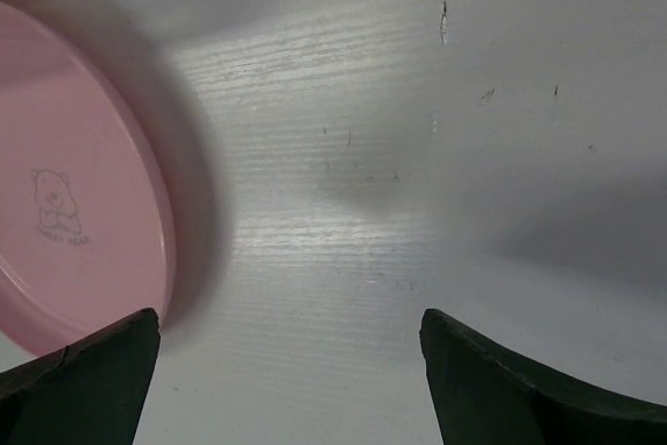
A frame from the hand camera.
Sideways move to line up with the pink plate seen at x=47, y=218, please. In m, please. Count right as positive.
-0.145

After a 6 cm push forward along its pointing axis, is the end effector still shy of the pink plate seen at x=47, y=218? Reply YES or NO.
YES

